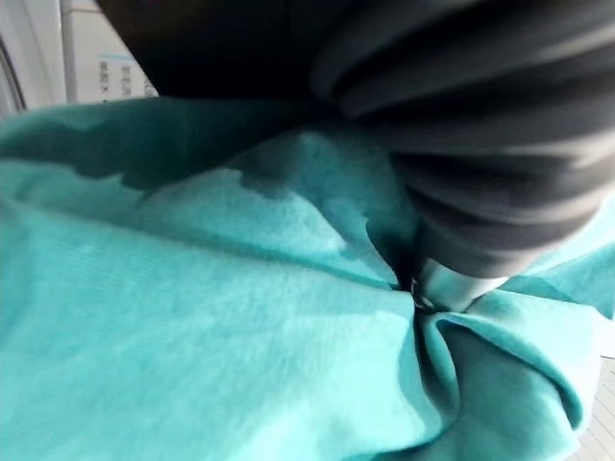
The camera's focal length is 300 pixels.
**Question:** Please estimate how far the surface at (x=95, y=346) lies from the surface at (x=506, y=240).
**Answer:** ~4.8 in

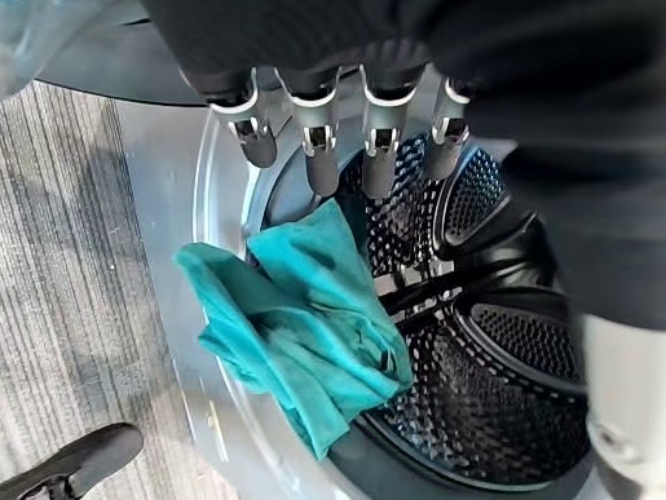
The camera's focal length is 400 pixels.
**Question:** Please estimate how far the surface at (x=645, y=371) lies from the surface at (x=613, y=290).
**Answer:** ~0.7 in

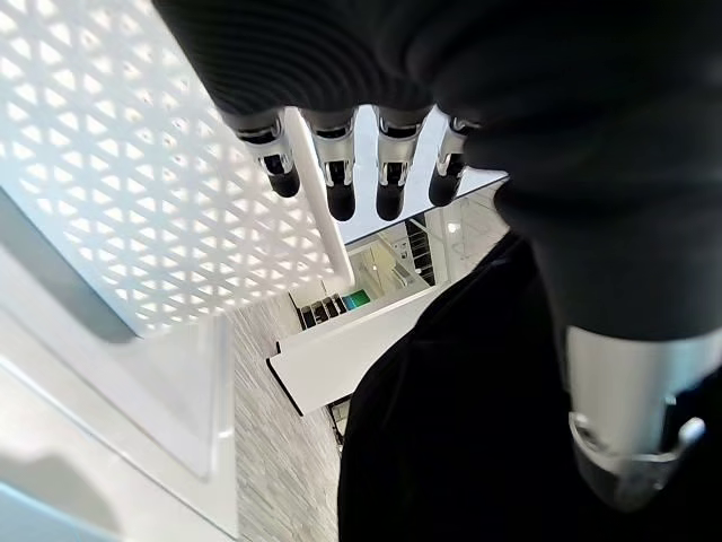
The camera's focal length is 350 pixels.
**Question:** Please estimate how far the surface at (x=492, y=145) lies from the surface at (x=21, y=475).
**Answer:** ~8.0 in

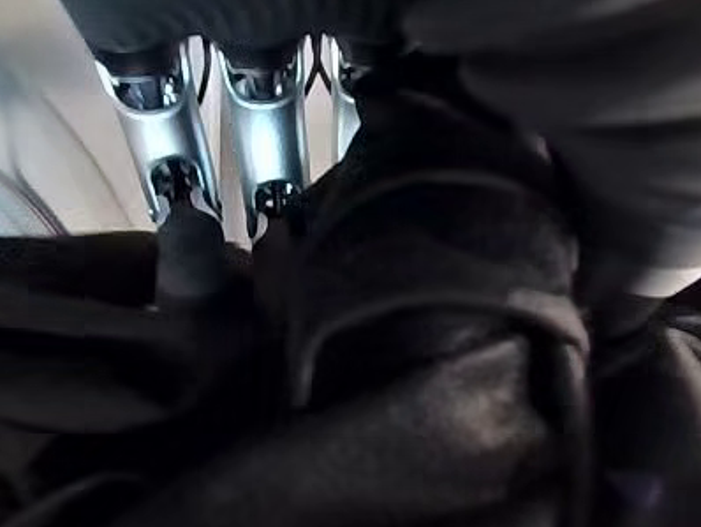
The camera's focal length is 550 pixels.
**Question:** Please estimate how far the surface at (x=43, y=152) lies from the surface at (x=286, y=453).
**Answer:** ~9.6 in

